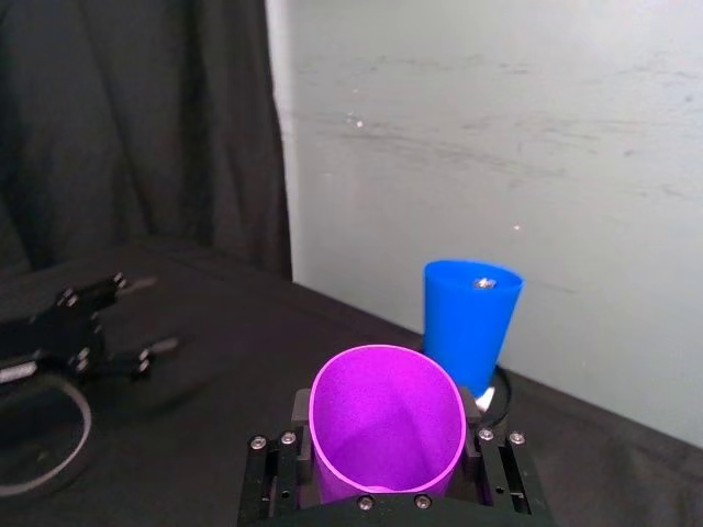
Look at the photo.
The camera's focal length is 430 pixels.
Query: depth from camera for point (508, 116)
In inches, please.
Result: 25.5 inches.
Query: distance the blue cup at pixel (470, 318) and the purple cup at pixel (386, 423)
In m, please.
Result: 0.109 metres.
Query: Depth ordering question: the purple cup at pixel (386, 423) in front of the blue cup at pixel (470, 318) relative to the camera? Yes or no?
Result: Yes.
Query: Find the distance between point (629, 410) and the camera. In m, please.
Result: 0.700 metres.
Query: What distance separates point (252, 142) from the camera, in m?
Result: 0.882 metres.
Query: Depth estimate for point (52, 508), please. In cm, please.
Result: 33.3 centimetres.
